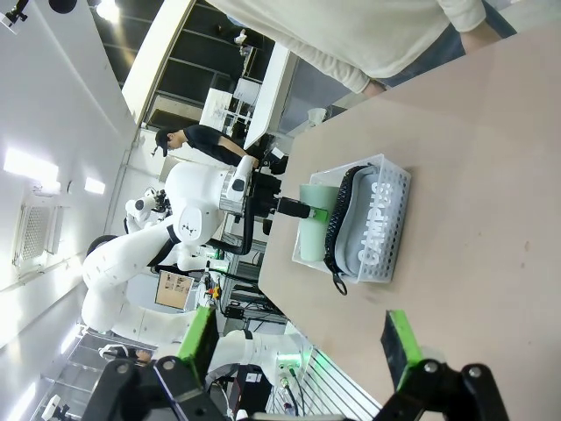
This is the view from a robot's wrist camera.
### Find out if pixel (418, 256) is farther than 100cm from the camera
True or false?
false

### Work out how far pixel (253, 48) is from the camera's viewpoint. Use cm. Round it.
approx. 476cm

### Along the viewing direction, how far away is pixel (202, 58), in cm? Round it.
approx. 486cm

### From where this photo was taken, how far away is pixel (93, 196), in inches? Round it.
approx. 149in

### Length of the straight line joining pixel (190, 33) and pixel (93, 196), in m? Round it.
approx. 3.18m

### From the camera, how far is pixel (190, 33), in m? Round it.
approx. 4.67m

